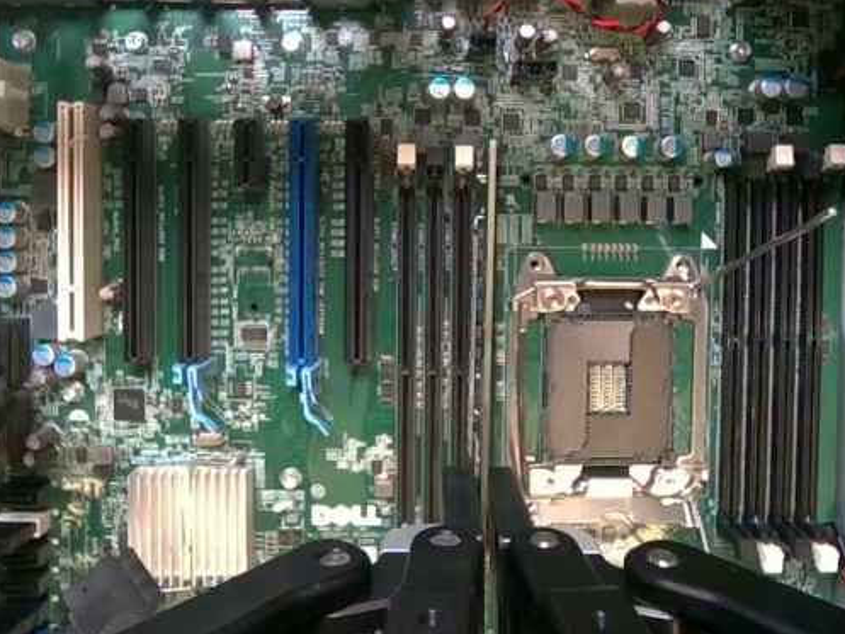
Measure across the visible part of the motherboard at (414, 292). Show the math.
Actual span ≈ 32.0 cm
Endpoints: (2, 300), (837, 285)
Span in the image = √((837 - 2)² + (300 - 285)²) = 835 px
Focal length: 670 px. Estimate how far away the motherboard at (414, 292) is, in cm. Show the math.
Distance from the camera = focal length · actual span / span in the image = 670 · 32.0 / 835 = 25.7 cm
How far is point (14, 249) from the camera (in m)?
0.246
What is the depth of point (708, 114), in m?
0.256
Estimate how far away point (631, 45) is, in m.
0.255
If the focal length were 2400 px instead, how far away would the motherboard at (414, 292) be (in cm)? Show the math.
Distance from the camera = focal length · actual span / span in the image = 2400 · 32.0 / 835 = 92.0 cm
